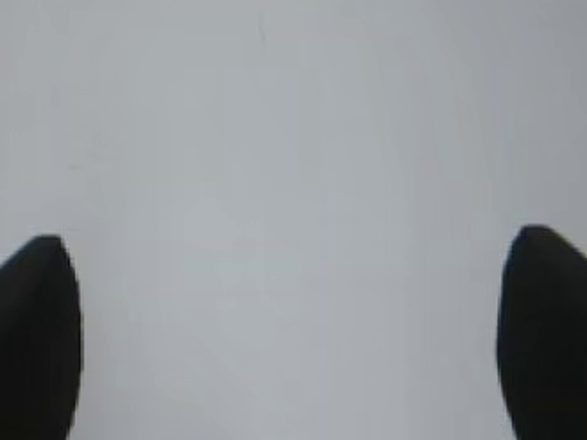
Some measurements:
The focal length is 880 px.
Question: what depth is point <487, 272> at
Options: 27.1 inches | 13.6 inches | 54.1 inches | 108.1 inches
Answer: 13.6 inches

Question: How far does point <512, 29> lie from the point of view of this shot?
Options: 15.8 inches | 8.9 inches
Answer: 15.8 inches

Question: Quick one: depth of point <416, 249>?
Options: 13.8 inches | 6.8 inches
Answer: 13.8 inches

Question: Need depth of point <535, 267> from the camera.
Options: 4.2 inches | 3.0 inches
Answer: 4.2 inches

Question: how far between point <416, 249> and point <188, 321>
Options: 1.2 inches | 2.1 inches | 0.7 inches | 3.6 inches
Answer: 3.6 inches

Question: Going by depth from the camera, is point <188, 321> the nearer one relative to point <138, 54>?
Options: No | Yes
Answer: Yes

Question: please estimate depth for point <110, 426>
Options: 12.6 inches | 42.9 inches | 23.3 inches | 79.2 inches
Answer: 12.6 inches

